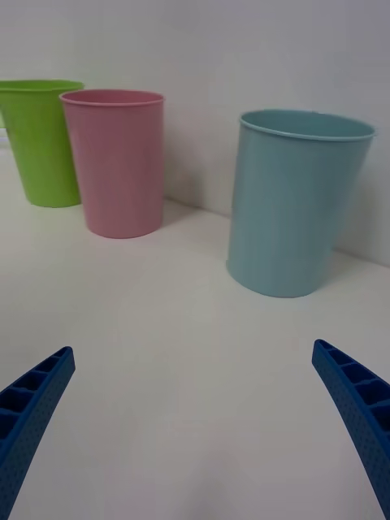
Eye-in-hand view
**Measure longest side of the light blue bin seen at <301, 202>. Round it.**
about 27 cm

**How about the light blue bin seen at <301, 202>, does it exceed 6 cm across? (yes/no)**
yes

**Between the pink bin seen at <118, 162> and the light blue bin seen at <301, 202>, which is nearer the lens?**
the light blue bin

